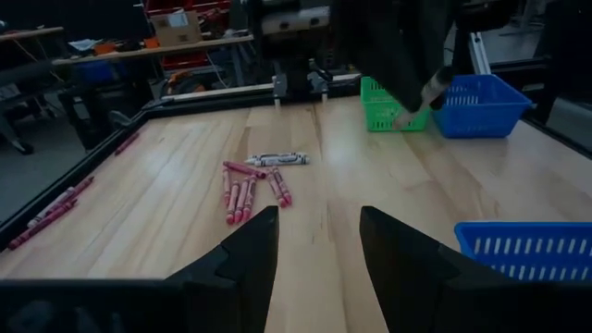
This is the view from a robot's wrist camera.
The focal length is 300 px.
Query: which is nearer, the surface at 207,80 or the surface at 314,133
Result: The surface at 314,133.
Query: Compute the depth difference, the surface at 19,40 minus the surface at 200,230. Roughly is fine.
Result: ~2.8 m.
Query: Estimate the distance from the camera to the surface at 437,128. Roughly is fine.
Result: ~0.5 m.
